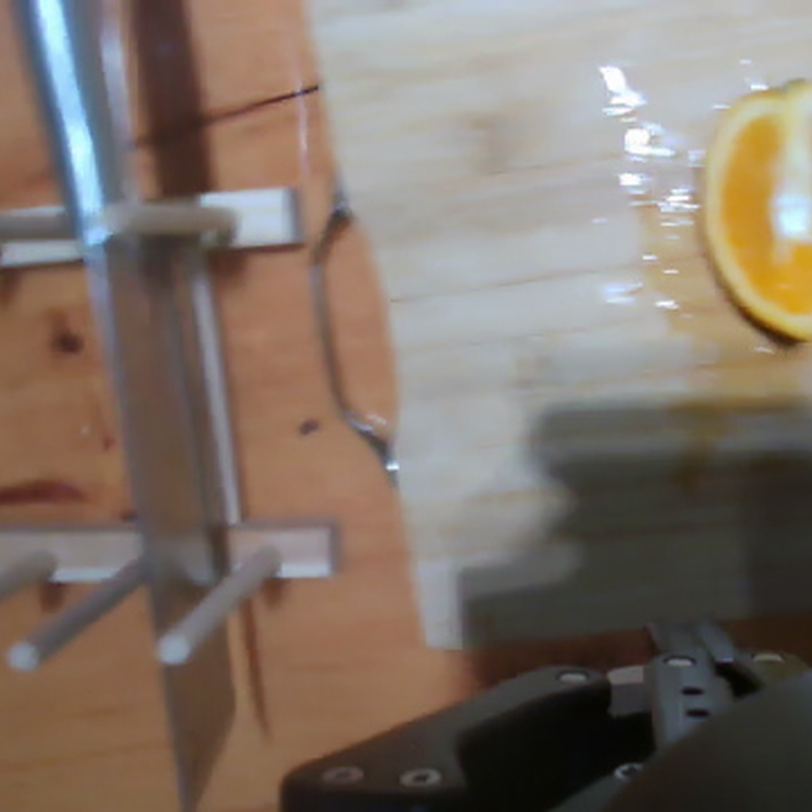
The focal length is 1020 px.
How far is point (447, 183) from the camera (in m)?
0.353
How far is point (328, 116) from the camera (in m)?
0.353
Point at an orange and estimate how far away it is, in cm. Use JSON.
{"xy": [781, 161], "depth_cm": 31.0}
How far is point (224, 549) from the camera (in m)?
0.374
